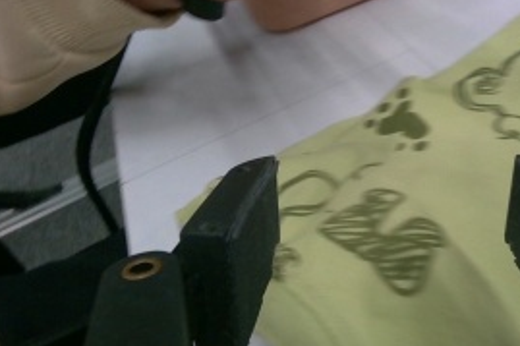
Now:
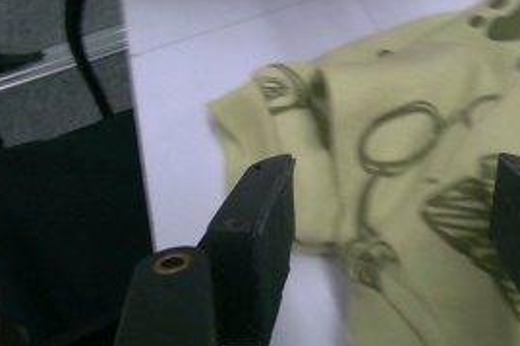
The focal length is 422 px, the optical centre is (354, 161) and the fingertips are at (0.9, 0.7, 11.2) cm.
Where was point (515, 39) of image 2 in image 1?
[395, 132]
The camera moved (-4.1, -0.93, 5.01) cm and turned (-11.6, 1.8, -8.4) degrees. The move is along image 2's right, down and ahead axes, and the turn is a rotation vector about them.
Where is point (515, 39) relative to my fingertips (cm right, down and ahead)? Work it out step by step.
Same point in image 1: (395, 132)
Lens distortion: small
Corrected for the turn = (395, 132) rotated by (11.6, -1.8, 8.4) degrees = (393, 50)
Parallax in x = 393 - 515 = -122 px
Pixels from centre = 393 - 354 = 39 px
Depth = (focal length × move right - pixels from centre × move ahead) / parallax = (422 × (-4.1) - 39 × 5.01) / (-122) = (-1730.2 - 195.39) / (-122) = -1925.59 / (-122) = 15.8 cm
Right of the camera = (x - centre x) × depth / focal length = (515 - 354) × 15.8 / 422 = 6.0 cm
Down from the camera = (y - centre y) × depth / focal length = (39 - 161) × 15.8 / 422 = -4.6 cm
From the fingertips = (right, down, depth) - fingertips = (6.0, -4.6, 15.8) - (0.9, 0.7, 11.2) = (5.1, -5.3, 4.6) cm
Would closing now pinch that exact spot? no
